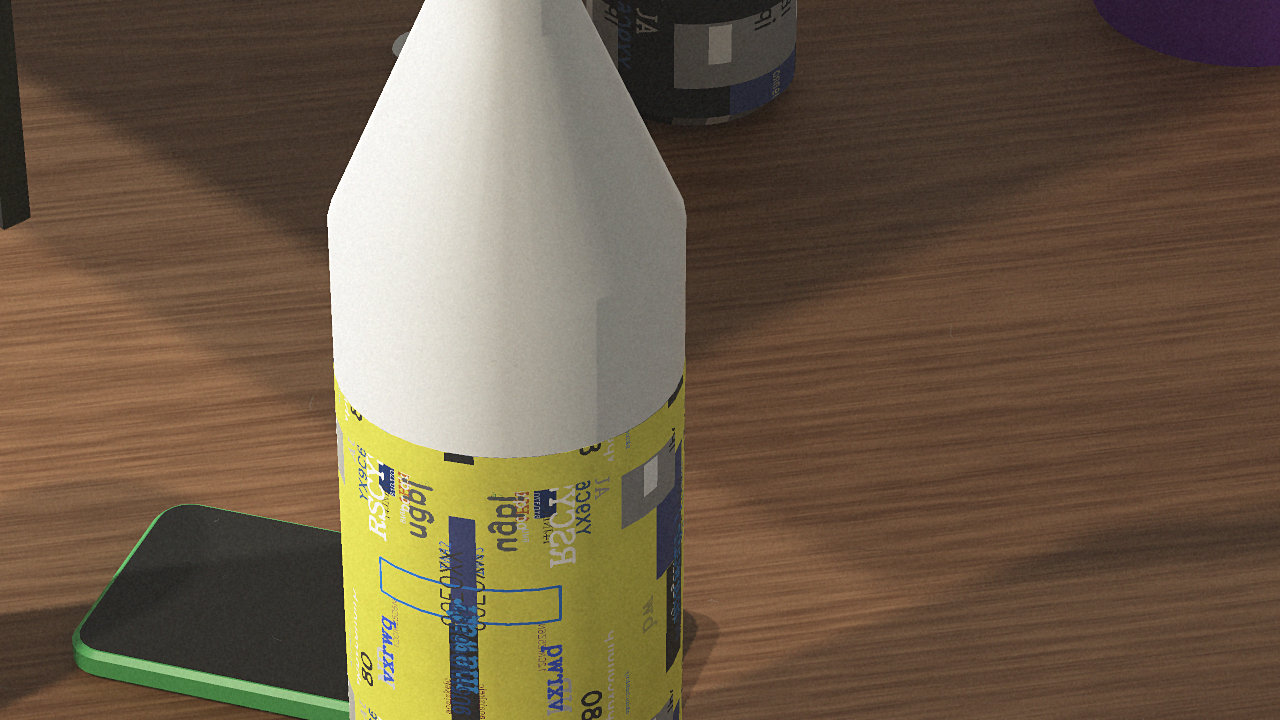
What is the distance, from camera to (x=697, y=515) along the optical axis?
3.686 ft

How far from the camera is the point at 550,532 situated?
0.896 m

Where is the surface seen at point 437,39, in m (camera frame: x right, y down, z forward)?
(-0.041, -0.065, 0.859)

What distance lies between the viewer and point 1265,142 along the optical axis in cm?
128.6

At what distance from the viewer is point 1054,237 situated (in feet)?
4.069

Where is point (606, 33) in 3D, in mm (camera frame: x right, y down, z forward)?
(-10, -99, 1283)

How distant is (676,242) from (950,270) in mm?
349

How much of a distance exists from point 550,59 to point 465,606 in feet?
0.411

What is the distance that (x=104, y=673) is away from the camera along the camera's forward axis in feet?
3.484

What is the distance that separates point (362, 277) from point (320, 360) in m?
0.312

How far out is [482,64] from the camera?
855 mm

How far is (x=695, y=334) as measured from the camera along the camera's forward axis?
47.11 inches

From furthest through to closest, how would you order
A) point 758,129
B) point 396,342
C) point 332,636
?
point 758,129
point 332,636
point 396,342

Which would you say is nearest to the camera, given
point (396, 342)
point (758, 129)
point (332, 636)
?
point (396, 342)

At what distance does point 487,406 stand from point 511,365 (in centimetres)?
1.2

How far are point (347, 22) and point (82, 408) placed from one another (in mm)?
227

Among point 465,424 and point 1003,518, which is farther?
point 1003,518

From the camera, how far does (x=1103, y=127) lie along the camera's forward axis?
1293 millimetres

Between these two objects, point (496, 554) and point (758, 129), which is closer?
point (496, 554)

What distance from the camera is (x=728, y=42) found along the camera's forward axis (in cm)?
127.3

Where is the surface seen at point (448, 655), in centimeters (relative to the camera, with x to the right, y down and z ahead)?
(-4.1, 6.4, 91.5)

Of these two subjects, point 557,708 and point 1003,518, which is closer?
point 557,708

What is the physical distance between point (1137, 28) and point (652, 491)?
0.472 meters
